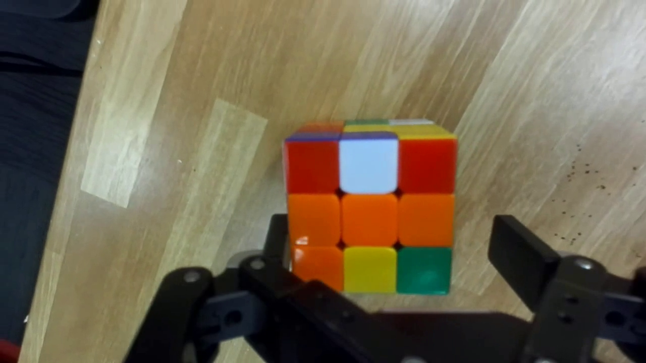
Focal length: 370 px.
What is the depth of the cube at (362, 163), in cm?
12.8
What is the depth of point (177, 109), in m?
0.183
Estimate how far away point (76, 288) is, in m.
0.219
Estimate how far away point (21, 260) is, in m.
1.093
